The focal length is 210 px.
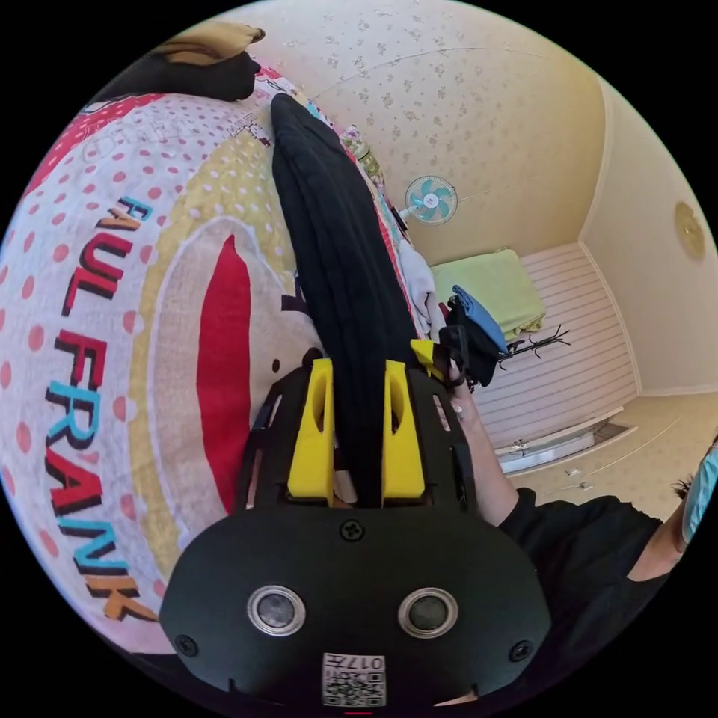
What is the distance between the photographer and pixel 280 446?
7.4cm

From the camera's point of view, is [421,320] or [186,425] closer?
[186,425]

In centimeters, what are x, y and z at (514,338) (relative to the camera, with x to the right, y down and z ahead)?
(181.5, -32.9, 211.1)

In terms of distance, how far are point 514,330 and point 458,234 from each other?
1253 millimetres

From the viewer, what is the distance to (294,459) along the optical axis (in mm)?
70

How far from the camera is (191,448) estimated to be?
6.0 centimetres

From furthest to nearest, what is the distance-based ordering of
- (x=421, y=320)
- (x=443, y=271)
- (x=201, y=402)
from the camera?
(x=443, y=271) > (x=421, y=320) > (x=201, y=402)

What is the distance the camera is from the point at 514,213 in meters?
1.50

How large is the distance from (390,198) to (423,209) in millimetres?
304

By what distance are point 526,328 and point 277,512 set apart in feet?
9.43

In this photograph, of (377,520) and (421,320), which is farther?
(421,320)

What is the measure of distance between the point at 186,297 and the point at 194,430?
0.06 meters

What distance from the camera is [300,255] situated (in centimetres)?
15.9

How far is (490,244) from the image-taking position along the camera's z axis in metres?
1.98

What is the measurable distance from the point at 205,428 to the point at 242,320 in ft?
0.19

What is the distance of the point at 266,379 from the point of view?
10.3 cm

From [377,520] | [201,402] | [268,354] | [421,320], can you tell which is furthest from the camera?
[421,320]

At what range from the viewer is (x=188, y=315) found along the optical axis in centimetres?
7.2

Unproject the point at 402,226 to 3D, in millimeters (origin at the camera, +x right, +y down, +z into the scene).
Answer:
(305, -1048, 1365)

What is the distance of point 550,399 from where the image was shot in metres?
1.86

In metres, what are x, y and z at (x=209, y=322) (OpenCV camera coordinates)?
(-0.070, -0.020, 0.081)

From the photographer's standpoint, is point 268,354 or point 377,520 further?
point 268,354

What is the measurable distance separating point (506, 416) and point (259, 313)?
271.9 centimetres
